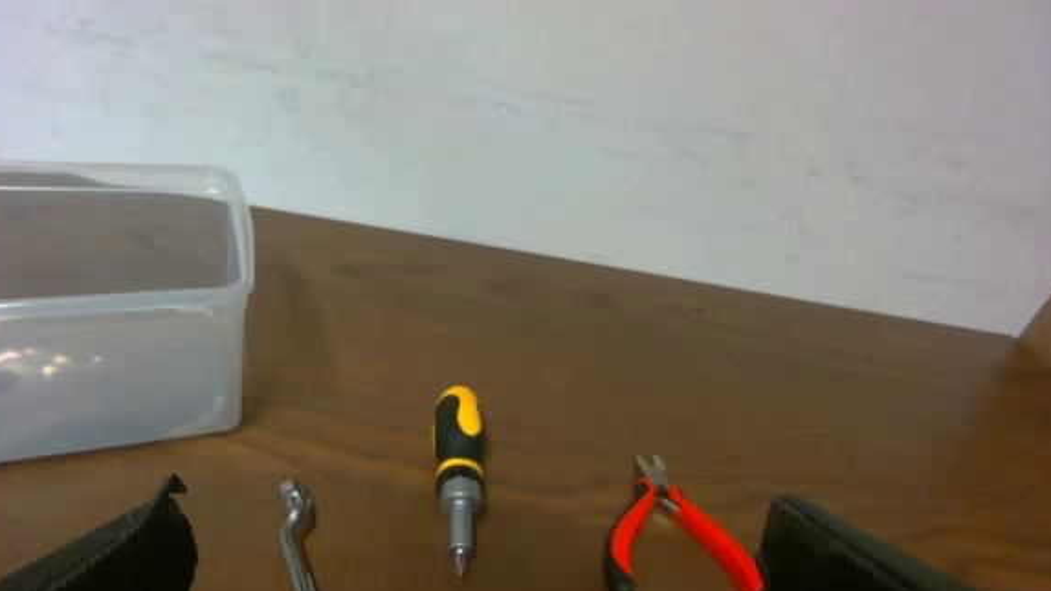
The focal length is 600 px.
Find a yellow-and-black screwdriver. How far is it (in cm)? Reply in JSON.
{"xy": [459, 430], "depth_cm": 32.7}
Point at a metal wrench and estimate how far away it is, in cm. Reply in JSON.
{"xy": [296, 494], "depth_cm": 30.5}
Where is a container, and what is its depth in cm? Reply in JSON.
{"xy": [70, 267], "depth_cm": 40.1}
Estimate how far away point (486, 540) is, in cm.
30.1
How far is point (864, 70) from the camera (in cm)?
50.4
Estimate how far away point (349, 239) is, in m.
0.58
